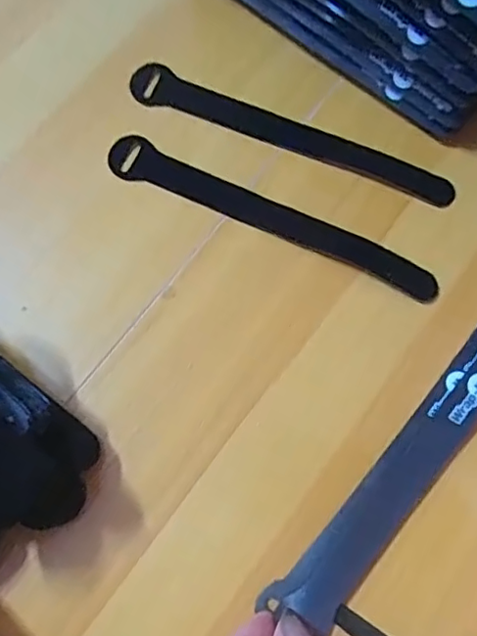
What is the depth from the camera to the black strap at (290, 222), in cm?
33.7
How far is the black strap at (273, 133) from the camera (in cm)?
35.2
